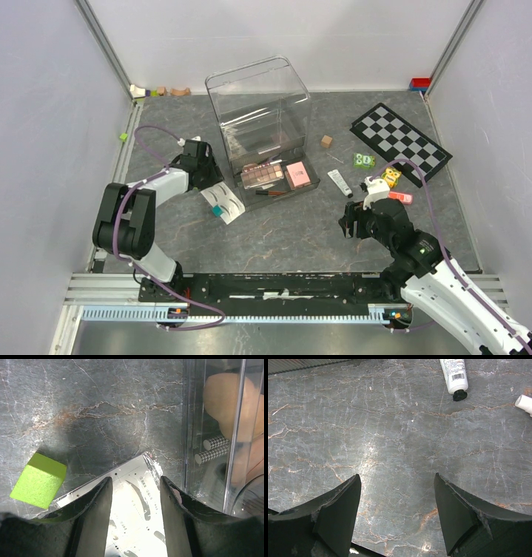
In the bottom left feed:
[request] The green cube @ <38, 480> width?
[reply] 24 millimetres
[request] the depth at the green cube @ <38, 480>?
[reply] 111 millimetres
